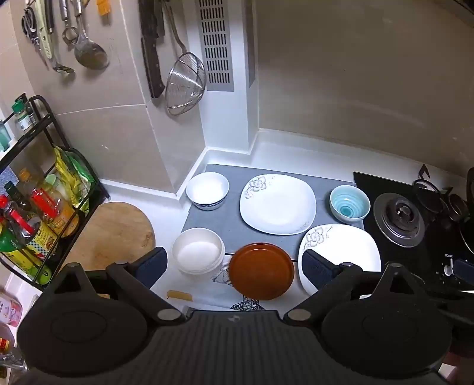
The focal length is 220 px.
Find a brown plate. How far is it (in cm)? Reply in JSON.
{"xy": [260, 269], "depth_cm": 49.2}
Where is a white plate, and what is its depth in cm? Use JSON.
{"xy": [278, 205], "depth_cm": 61.3}
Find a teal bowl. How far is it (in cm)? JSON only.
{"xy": [349, 203], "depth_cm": 59.0}
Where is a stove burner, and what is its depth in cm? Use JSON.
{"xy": [397, 217], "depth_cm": 51.9}
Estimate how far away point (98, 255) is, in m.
0.52
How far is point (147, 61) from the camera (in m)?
0.33
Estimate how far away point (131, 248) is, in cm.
53.8
